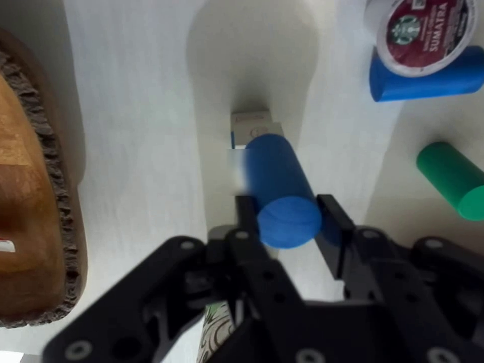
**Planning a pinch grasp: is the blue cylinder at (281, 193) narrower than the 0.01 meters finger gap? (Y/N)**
N

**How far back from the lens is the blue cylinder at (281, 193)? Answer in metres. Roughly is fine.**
0.15 meters

